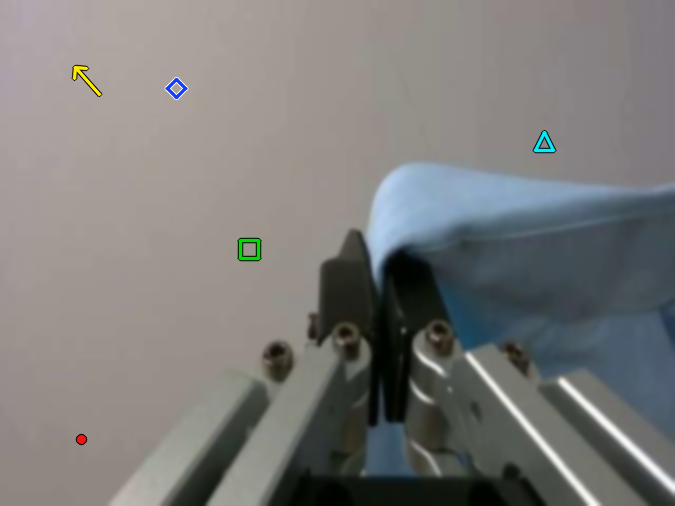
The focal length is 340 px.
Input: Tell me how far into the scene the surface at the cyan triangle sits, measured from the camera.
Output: 634 mm
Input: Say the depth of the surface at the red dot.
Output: 869 mm
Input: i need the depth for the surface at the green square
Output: 739 mm
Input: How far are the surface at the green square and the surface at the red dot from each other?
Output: 602 mm
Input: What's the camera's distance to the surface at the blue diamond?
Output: 698 mm
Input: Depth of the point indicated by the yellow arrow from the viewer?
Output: 715 mm
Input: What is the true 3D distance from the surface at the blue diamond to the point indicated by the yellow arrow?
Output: 225 mm
